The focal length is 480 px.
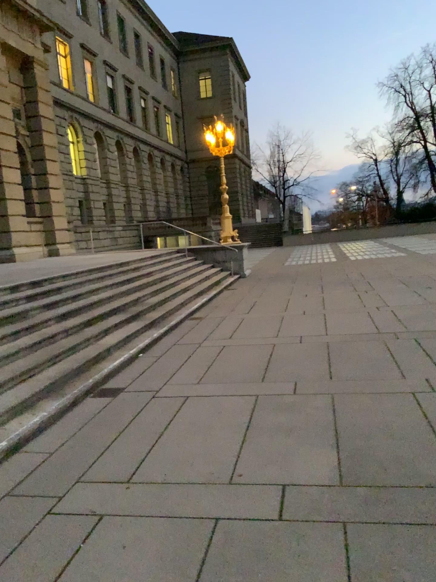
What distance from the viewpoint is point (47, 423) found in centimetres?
455

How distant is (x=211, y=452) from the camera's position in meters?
3.74

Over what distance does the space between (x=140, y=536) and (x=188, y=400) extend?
214cm

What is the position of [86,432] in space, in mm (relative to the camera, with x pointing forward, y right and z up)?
(4332, -1172, -1319)

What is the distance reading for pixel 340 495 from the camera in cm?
300

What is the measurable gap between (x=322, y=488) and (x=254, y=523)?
55cm

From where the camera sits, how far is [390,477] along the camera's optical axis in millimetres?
3152

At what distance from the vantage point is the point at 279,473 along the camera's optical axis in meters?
3.35

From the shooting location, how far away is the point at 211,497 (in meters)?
3.12

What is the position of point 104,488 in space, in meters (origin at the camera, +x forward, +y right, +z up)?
(3.34, -0.78, -1.41)

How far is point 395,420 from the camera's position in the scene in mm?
3973

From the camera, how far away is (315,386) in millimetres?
4918

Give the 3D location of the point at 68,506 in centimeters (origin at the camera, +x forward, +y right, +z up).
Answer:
(315, -97, -145)

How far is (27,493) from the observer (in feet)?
11.1
